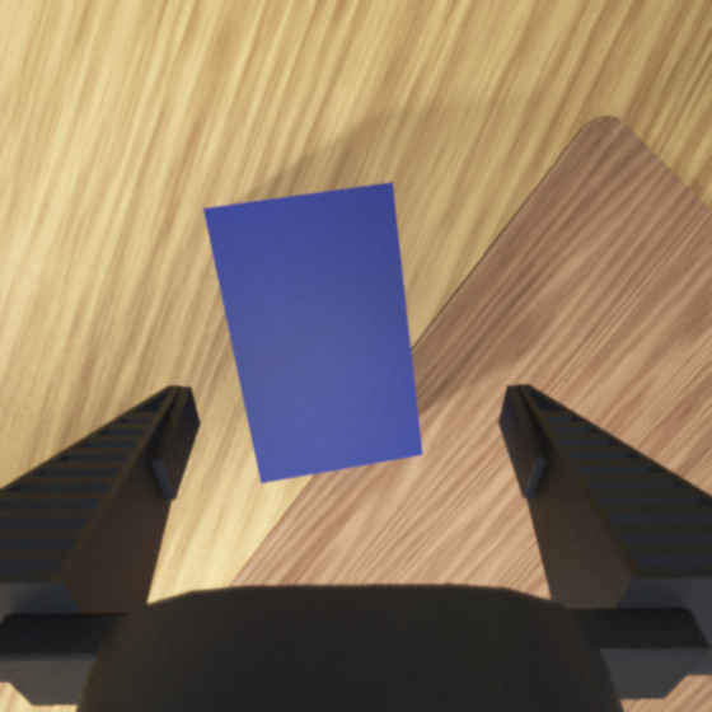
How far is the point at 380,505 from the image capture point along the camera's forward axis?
20.4 centimetres

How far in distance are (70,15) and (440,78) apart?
0.376 ft

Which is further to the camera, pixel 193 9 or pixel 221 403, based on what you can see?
pixel 221 403

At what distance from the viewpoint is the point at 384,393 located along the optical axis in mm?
161

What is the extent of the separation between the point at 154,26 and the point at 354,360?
0.12m

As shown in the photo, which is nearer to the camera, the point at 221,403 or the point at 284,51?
the point at 284,51

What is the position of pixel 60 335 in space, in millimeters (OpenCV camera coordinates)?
(-102, -7, 175)

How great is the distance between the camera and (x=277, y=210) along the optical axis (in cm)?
14.4

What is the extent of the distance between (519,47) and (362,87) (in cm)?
5.4

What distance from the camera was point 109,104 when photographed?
0.521 feet

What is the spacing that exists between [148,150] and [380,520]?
0.522ft

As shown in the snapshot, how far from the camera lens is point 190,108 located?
16.2 centimetres

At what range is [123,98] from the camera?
15.9 centimetres

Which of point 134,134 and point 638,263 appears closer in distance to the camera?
point 134,134

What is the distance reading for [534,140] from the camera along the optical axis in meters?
0.18

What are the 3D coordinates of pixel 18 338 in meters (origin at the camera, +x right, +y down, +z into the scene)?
(-0.116, -0.006, 0.174)

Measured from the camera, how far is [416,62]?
0.17 m
